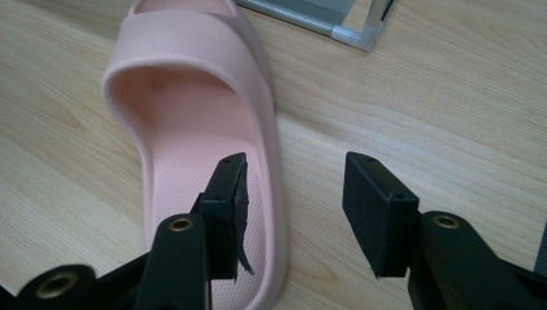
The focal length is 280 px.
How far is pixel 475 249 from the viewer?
0.194 ft

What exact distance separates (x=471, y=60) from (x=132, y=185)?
28.4 cm

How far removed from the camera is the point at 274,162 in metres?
0.191

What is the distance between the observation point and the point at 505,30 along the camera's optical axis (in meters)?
0.228

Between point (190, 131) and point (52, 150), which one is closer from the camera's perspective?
point (190, 131)

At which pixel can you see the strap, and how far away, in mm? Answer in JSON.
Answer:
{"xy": [192, 44], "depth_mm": 158}

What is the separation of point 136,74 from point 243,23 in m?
0.087

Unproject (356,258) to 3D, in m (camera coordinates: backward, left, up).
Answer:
(-0.182, -0.054, -0.068)

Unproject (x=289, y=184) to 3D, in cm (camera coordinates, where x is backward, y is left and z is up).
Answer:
(-20.3, -1.2, -2.1)

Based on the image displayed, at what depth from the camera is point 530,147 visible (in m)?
0.195

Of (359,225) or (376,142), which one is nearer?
(359,225)

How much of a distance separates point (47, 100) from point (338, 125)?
254mm

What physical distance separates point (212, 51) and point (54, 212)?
17.5cm

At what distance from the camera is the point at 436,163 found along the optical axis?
0.198m

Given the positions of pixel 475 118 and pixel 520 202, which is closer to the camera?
pixel 520 202

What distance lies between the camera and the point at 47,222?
0.210 meters

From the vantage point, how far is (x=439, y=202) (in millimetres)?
189

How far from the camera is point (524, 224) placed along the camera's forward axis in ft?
0.589
